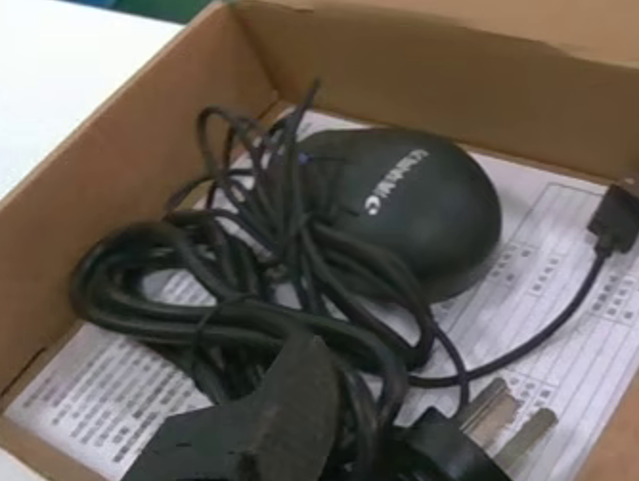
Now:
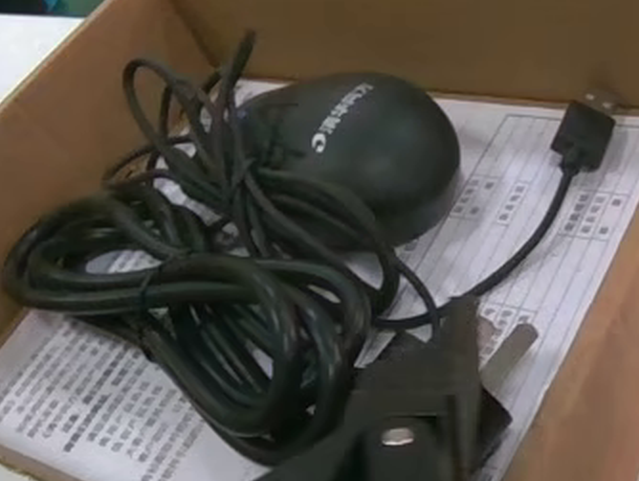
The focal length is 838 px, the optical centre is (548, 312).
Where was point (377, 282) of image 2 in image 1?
[413, 339]
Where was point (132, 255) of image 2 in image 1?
[187, 278]
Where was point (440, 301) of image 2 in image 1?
[470, 366]
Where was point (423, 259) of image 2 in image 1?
[458, 319]
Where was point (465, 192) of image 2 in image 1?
[503, 257]
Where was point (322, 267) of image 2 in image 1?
[363, 331]
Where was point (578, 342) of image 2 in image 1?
[592, 459]
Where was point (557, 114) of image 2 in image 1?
[597, 189]
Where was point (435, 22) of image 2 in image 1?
[491, 89]
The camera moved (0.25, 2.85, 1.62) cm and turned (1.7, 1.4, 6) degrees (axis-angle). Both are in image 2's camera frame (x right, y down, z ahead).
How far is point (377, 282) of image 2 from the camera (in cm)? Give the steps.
Match in image 1: (413, 339)
Lens distortion: small
Without the rotation = (413, 339) rotated by (-1.7, -1.4, -6) degrees = (397, 379)
Disparity in y = 379 - 282 = 97 px
Pixels from centre = 379 - 312 = 67 px
Depth = (focal length * move down - pixels from centre * move ahead) / disparity = (838 * 2.85 - 67 * 1.62) / 97 = (2388.3 - 108.54) / 97 = 2279.76 / 97 = 23.5 cm
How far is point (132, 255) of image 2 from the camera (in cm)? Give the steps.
Match in image 1: (187, 278)
Lens distortion: small
Without the rotation = (187, 278) rotated by (-1.7, -1.4, -6) degrees = (162, 342)
Disparity in y = 342 - 255 = 87 px
Pixels from centre = 342 - 312 = 30 px
Depth = (focal length * move down - pixels from centre * move ahead) / disparity = (838 * 2.85 - 30 * 1.62) / 87 = (2388.3 - 48.6) / 87 = 2339.7 / 87 = 26.9 cm
